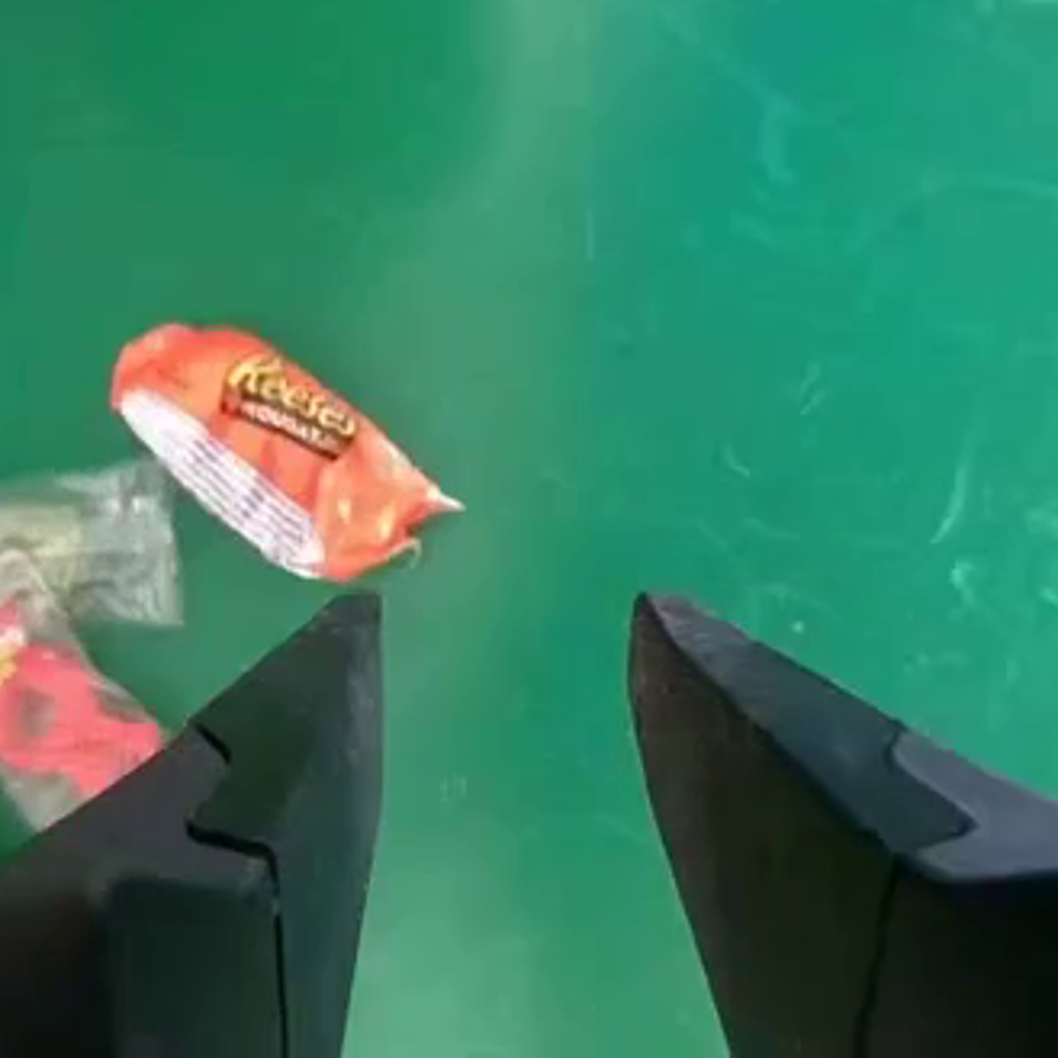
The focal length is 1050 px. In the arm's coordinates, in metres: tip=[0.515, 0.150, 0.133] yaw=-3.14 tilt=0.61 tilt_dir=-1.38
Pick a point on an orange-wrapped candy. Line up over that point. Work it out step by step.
Orange-wrapped candy: at (265, 445)
Spot straight below the gripper: (557, 691)
Gap right in the image ≈ -0.061 m
Gap up in the image ≈ 0.051 m
Image right, in the arm's axes = (cos(yaw), sin(yaw)) = (cos(-3.14), sin(-3.14)) = (-1.000, -0.002)
Image up, in the arm's axes = (-sin(yaw), cos(yaw)) = (0.002, -1.000)
Move = gap right × image right + gap up × image up = -0.061 × (-1.000, -0.002) + 0.051 × (0.002, -1.000) = (0.061, -0.051) m
Target = tip + move = (0.515, 0.150) + (0.061, -0.051) = (0.576, 0.099) m
Distance to move = √(0.061² + (-0.051)²) = 0.080 m
Lined up to begin with (within 0.02 m)? 0.080 ≥ 0.02, so no
